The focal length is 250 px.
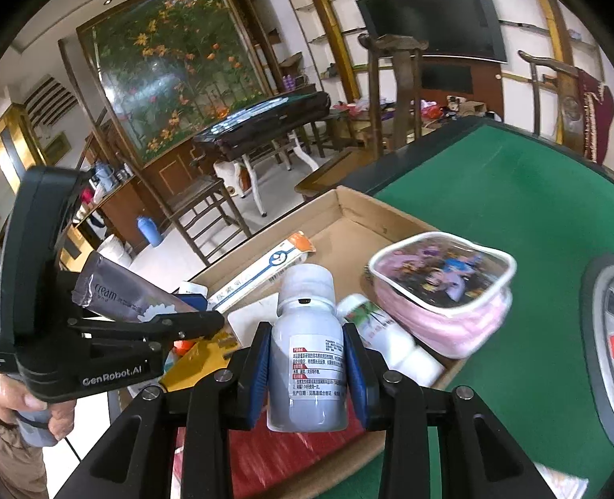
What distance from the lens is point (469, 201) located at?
0.813ft

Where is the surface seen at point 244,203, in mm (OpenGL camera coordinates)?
(-574, 423, -2184)

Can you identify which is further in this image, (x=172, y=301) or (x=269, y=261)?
(x=269, y=261)

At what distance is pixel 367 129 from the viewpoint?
1439mm

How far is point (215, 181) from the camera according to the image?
1513 millimetres

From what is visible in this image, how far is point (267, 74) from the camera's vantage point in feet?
8.519

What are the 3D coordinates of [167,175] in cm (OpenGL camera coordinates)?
(-154.7, 85.2, -232.9)

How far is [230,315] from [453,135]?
516 millimetres

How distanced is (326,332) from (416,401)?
0.154ft

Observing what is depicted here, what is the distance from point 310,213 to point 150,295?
18.0 centimetres

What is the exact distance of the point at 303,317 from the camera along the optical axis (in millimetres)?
101

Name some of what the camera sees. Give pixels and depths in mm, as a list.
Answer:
- pink pouch [444,292]: 113 mm
- white bottle [305,344]: 92 mm

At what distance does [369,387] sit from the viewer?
0.234 feet

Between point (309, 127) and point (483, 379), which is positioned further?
point (309, 127)

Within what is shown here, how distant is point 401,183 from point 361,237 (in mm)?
128

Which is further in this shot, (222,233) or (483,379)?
(222,233)

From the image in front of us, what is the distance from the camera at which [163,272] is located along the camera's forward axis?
1810mm

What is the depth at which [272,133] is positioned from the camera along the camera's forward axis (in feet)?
4.715
